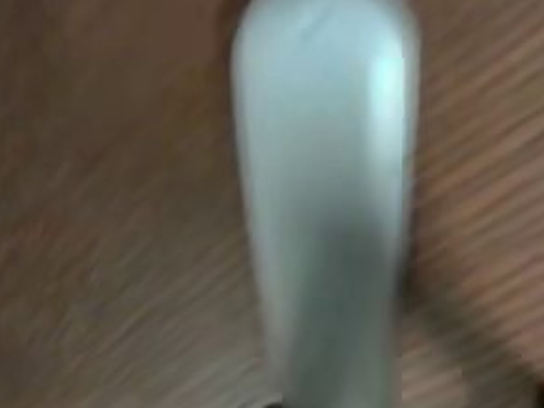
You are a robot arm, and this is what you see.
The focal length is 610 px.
(1) Measure point 114,204 to the blurred spoon at 324,160, straight line. Give it in millimeters. Digits only.
Solution: 35
(2) Point 346,103 and point 522,6: distance? Give it in millimeters. Digits only.
Solution: 25
(3) the camera and the blurred spoon at 324,160 less than 200 mm apart?
Solution: yes
(4) Please give distance of point 111,367 from point 490,259. Give it in millimeters. Digits only.
Solution: 67
(5) Compute the depth of point 490,259 in camera coordinates. Give it in millimeters. Digits only.
Solution: 81
(6) Of point 346,103 and point 111,367, is the latter farther from the camera?
Solution: yes
(7) Distance, point 503,334 to point 498,360? Give it in millimeters. Digits only.
Solution: 5
